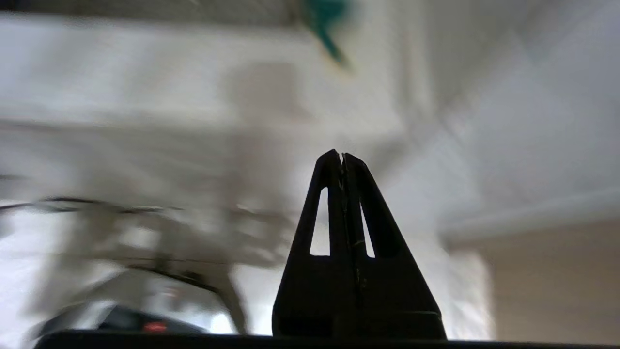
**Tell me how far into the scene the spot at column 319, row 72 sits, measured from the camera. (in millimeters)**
337

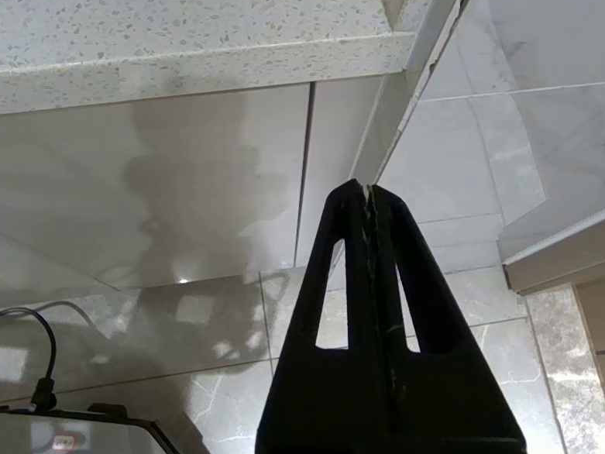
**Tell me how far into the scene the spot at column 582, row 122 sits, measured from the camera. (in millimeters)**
432

